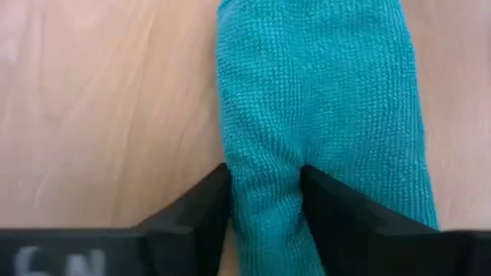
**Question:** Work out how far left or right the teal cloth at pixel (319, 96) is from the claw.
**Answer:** Just about 0.018 metres right.

